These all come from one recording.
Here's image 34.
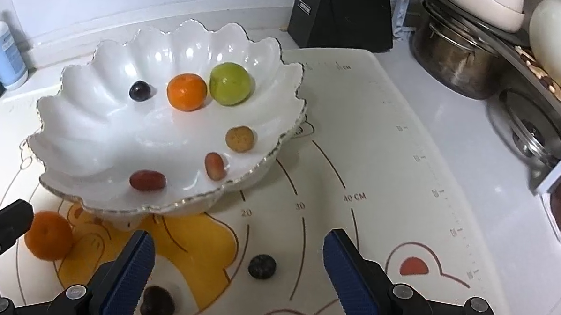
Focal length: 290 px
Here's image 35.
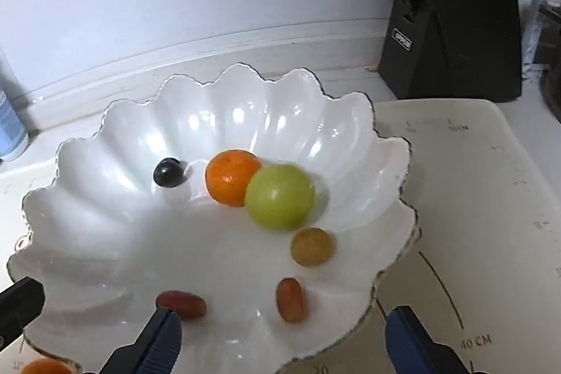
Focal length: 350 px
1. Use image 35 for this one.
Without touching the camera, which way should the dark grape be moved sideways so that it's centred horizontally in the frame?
right
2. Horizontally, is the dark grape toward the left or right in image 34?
left
